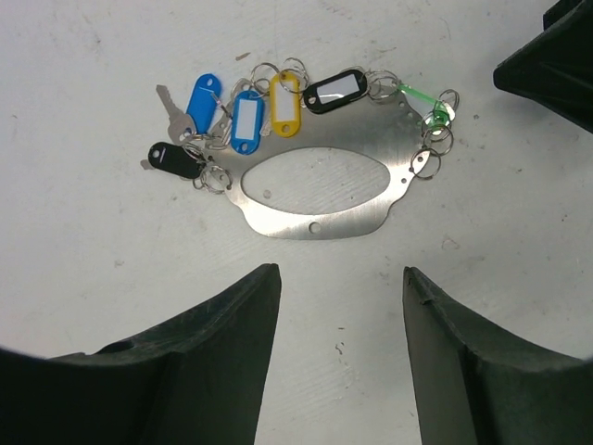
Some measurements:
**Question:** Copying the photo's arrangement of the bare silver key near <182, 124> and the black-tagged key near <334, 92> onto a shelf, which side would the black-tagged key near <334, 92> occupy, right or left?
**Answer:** right

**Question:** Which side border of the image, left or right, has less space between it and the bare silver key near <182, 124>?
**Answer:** left

